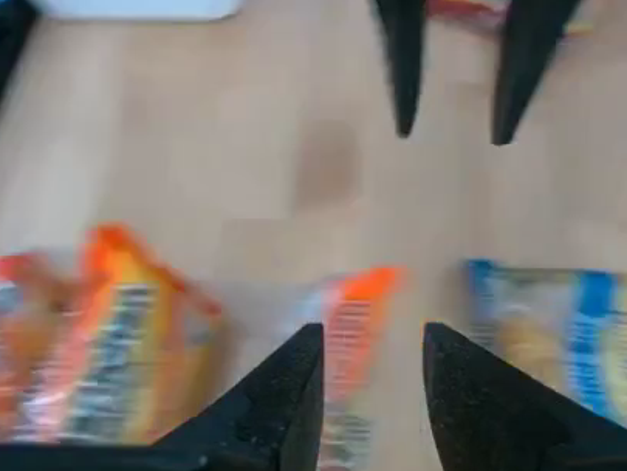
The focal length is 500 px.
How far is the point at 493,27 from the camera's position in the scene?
1.318 ft

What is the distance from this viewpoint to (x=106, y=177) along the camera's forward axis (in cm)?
36.8

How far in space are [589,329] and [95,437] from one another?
0.25 metres

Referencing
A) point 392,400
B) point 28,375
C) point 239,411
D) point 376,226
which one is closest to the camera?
point 239,411

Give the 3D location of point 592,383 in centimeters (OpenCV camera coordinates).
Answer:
(14.4, 7.6, 25.1)

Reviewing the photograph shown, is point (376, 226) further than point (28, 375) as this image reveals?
Yes

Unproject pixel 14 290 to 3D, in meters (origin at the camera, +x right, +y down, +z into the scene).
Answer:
(-0.134, 0.025, 0.225)

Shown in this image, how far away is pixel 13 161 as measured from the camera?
0.38 m

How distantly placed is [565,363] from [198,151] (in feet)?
0.91

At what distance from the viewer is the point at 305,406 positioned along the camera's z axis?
7.5 centimetres

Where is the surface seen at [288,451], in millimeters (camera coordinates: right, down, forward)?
(-3, 27, 63)

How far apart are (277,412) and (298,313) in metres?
0.25

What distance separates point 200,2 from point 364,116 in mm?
170

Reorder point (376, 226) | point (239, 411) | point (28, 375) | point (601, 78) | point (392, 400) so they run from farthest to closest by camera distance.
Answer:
point (601, 78), point (376, 226), point (392, 400), point (28, 375), point (239, 411)

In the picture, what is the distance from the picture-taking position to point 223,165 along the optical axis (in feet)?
1.20

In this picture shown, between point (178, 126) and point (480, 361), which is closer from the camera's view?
point (480, 361)

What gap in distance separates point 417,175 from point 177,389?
0.22 metres

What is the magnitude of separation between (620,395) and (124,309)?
0.24 metres

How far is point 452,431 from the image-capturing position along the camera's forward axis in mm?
85

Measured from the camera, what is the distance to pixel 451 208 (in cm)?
33.7

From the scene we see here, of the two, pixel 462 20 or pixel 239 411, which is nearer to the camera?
pixel 239 411

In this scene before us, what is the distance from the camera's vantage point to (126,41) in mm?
425

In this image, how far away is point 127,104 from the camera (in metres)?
0.40
